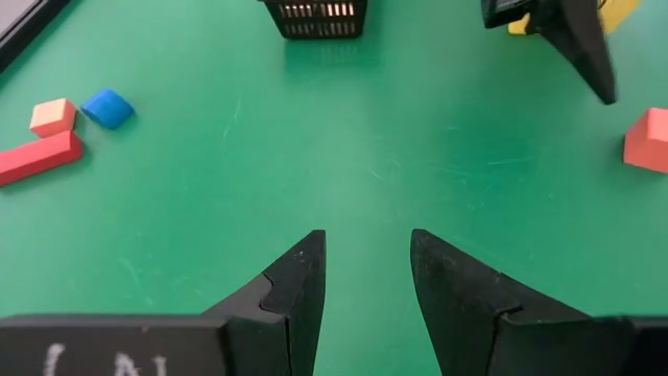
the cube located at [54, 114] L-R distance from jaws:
left by 28 cm
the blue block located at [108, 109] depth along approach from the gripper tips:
22 cm
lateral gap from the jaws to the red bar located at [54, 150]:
left by 26 cm
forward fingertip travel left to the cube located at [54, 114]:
22 cm
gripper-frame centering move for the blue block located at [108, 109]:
left by 22 cm; up by 2 cm
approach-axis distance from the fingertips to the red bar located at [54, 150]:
19 cm
